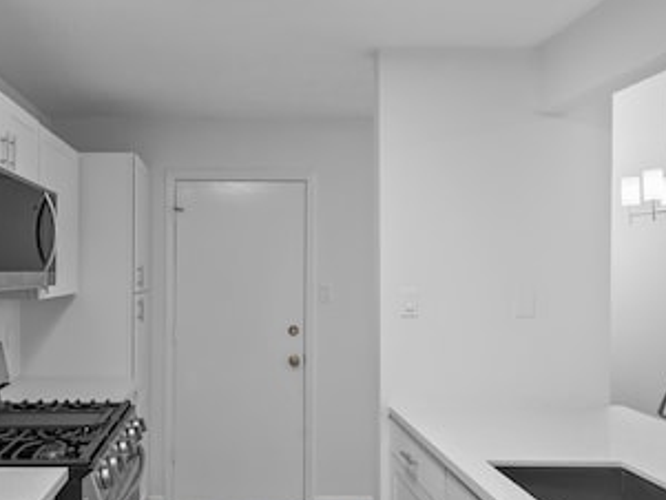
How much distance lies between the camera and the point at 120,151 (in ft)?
15.5

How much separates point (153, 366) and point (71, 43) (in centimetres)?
219

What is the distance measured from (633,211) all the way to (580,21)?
462cm

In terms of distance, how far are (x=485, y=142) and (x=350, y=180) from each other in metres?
1.57

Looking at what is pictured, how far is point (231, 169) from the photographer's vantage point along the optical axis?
482cm

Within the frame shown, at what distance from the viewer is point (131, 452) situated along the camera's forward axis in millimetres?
2755

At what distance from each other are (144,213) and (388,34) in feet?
6.30

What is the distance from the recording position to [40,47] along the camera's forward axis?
10.5 ft

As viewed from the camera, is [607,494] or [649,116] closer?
[607,494]

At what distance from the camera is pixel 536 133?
11.4 feet

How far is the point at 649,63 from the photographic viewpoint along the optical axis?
2.69 m

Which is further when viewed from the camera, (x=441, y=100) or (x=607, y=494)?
(x=441, y=100)

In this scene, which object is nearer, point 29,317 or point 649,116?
point 29,317

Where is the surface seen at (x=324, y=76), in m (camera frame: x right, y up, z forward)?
(-0.05, 0.79, 3.80)

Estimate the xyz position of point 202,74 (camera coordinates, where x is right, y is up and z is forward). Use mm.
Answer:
(-596, 791, 3704)

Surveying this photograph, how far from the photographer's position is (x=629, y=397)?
24.1 feet

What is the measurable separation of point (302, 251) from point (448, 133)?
1.69 meters

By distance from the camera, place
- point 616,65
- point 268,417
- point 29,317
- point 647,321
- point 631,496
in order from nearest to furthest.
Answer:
1. point 631,496
2. point 616,65
3. point 29,317
4. point 268,417
5. point 647,321

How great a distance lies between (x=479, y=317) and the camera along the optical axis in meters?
3.42

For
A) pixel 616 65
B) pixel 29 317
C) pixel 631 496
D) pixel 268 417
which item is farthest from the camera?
pixel 268 417

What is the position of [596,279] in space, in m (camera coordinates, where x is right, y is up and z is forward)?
(1.06, -0.13, 3.52)

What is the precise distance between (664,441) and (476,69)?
1.59m

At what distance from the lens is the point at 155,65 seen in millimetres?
3520
